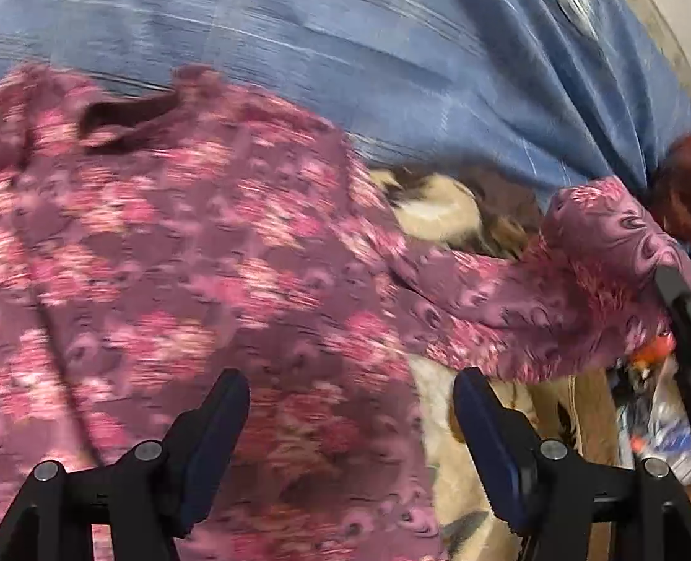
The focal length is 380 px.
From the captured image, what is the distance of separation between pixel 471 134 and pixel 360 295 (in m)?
0.235

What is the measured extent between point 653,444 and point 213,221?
597 millimetres

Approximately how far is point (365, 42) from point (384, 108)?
0.229ft

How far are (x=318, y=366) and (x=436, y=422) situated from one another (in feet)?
0.365

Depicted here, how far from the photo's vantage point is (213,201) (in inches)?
10.98

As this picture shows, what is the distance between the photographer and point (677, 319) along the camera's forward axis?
0.472ft

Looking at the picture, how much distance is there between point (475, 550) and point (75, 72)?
1.614ft

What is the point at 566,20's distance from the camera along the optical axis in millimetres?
313

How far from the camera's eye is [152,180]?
27.7 centimetres

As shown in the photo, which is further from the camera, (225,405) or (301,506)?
(301,506)

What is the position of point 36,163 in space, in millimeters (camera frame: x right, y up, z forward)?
(-255, 95, 228)

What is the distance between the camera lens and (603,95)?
387 millimetres

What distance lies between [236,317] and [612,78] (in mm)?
541

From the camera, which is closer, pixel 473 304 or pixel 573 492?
pixel 573 492

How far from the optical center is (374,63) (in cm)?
32.3

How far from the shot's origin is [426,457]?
257mm

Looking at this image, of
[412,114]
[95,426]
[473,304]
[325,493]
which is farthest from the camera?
[412,114]

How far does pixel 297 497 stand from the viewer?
19.0 cm

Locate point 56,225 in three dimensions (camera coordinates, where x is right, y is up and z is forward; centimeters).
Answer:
(-21.7, 4.1, 22.5)

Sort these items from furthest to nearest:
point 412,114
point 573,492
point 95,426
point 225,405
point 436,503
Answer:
point 412,114 → point 436,503 → point 95,426 → point 225,405 → point 573,492

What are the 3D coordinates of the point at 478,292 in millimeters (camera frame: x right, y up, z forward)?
(111, -10, 305)

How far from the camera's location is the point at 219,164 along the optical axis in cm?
29.4

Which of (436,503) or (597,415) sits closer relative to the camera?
(436,503)
